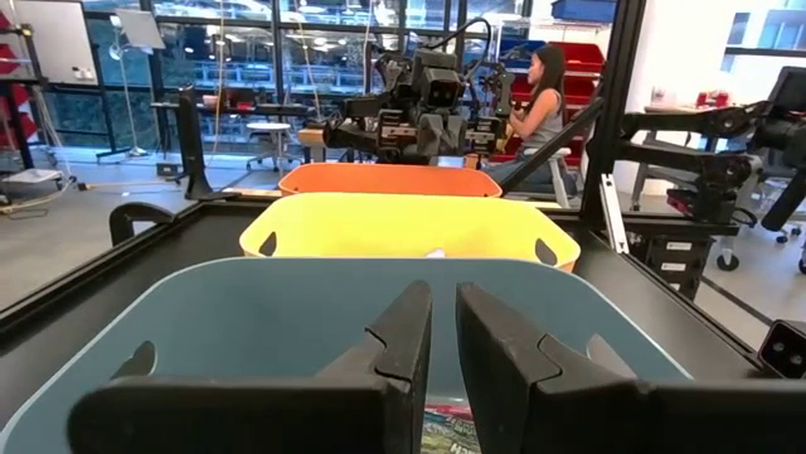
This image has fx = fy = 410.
How far does the arm still need to advance before the fingertips are even with the yellow plastic bin seen at 323,225? around 32.4 cm
State whether the yellow plastic bin seen at 323,225 appears left or right of the gripper. left
